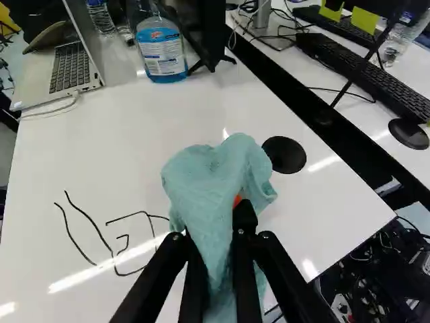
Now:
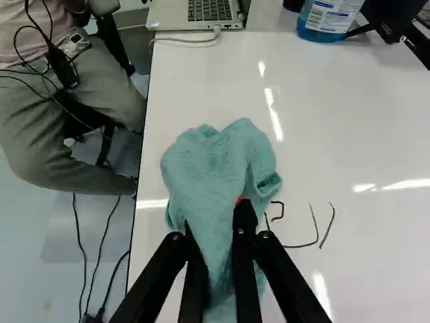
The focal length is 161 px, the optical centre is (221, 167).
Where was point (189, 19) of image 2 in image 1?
[50, 92]
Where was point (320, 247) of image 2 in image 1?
hidden
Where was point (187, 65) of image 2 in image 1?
[47, 134]
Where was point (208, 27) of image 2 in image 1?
[68, 94]
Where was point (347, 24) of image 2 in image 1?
[180, 65]
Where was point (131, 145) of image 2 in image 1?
hidden
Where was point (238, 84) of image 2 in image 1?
[95, 138]
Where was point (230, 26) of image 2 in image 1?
[88, 88]
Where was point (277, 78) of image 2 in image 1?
[130, 123]
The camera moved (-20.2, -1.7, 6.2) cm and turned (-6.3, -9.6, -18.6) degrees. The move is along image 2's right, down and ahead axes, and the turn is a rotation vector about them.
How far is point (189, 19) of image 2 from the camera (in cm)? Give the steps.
In image 1: (50, 92)
Lens distortion: too large to triangulate
Estimated depth: about 35.7 cm
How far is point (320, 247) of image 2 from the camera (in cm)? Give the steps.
In image 1: hidden, so can't triangulate
Estimated depth: about 19.3 cm
